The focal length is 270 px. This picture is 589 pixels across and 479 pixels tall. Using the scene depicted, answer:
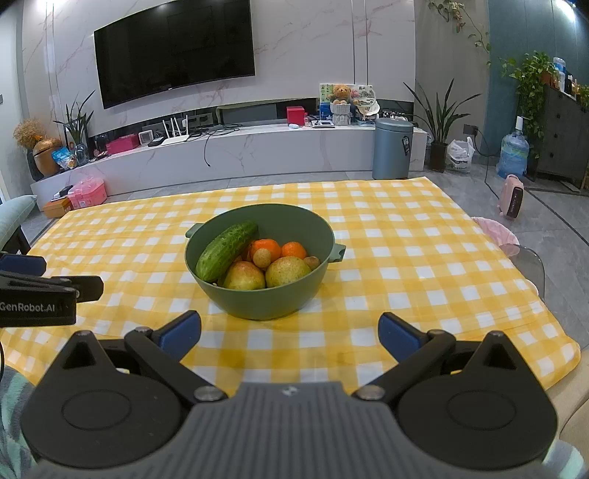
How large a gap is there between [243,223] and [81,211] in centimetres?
66.9

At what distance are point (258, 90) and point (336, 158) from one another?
2.452 feet

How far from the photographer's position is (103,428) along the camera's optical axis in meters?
0.037

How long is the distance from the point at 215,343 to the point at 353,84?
1975mm

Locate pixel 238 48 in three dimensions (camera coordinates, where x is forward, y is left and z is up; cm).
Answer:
(146.0, 34.6, 132.6)

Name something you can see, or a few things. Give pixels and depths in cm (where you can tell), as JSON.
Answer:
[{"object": "cucumber", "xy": [226, 251], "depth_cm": 33.8}, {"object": "bowl", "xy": [258, 300], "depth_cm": 29.8}, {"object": "bin", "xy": [392, 147], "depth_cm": 153.0}, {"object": "TV cabinet", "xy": [258, 147], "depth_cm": 174.9}, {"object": "pink cushioned chair", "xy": [510, 240]}]

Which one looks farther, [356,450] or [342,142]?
[342,142]

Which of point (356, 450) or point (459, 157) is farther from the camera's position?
point (459, 157)

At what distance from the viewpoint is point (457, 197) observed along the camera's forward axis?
1.521 m

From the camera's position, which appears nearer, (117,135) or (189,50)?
(189,50)

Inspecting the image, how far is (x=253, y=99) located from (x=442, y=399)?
2067 mm

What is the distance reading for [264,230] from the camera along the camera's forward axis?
0.452 meters

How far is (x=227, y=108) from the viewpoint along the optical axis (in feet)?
6.027

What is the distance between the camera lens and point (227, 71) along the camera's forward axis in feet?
5.130

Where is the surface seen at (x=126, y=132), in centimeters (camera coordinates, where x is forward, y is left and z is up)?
(183.9, 136.0, 96.0)

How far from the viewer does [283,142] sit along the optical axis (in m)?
1.730

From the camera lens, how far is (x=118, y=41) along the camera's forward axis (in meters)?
1.281

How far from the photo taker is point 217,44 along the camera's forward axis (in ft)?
4.679
